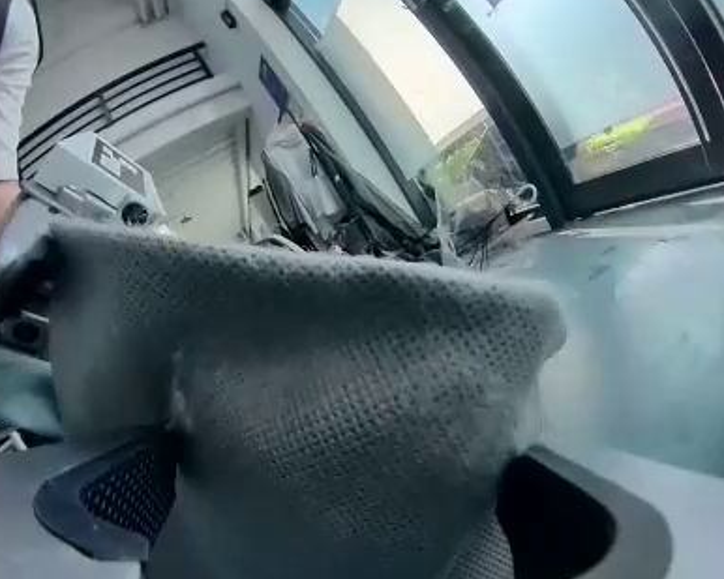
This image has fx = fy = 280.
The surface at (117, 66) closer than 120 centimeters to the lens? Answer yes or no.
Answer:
no
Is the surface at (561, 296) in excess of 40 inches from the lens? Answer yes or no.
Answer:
no
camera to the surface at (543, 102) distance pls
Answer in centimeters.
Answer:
That's 96.1 centimeters.
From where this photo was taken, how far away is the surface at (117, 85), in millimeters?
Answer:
Its depth is about 2042 millimeters.
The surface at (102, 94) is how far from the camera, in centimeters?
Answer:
198.3 centimeters, roughly.
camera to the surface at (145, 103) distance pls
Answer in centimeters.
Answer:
That's 219.1 centimeters.
